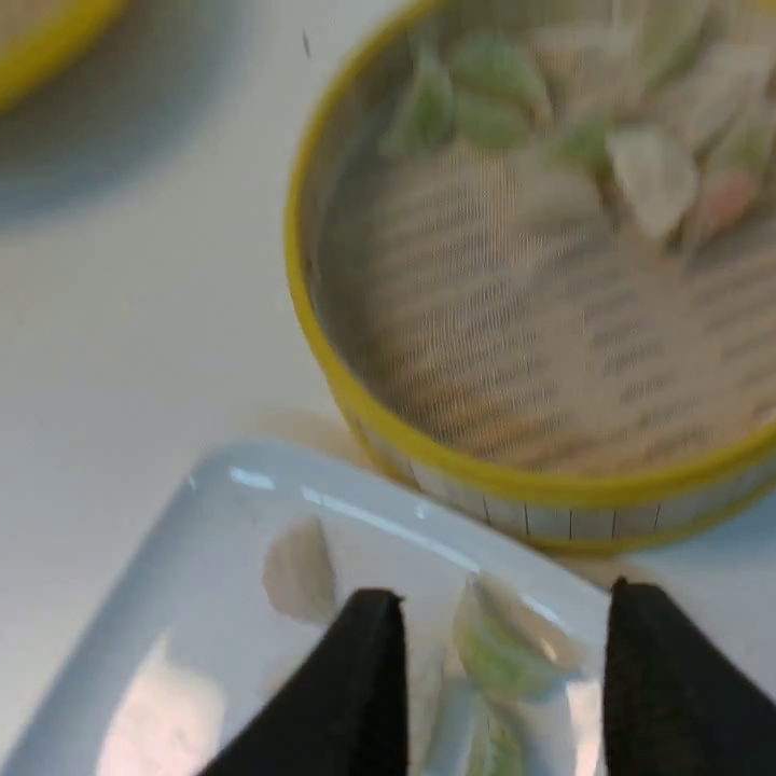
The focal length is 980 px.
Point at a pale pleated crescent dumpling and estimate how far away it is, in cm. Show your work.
Position in the image: (651, 160)
Edges: (623, 194), (692, 158)
Size in the image = √((692 − 623)² + (194 − 158)²) = 78 px
Actual size ≈ 3.7 cm
Distance = focal length × actual size / size in the image = 980 × 3.7 / 78 = 46.5 cm
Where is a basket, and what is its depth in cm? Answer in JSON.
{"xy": [623, 508], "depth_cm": 39.7}
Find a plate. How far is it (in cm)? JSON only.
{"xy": [186, 650], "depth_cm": 43.5}
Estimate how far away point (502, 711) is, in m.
0.41
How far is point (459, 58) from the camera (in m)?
0.48
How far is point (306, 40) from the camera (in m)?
0.57
